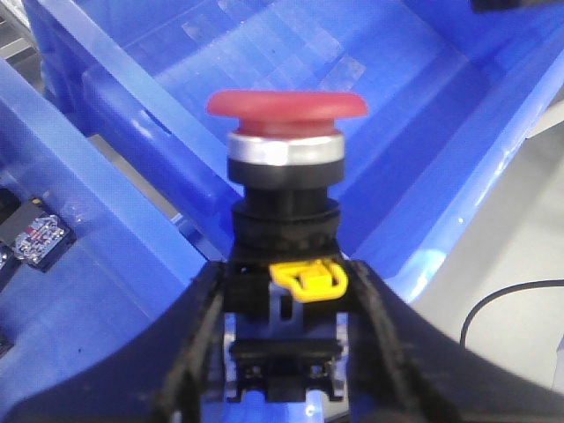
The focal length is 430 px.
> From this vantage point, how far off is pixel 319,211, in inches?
4.2 in
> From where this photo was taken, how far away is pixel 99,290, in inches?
13.2 in
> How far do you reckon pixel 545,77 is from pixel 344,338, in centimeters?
33.0 cm
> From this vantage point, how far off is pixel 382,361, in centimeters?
7.1 cm
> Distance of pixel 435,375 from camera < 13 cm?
Yes
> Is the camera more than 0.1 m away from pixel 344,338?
No
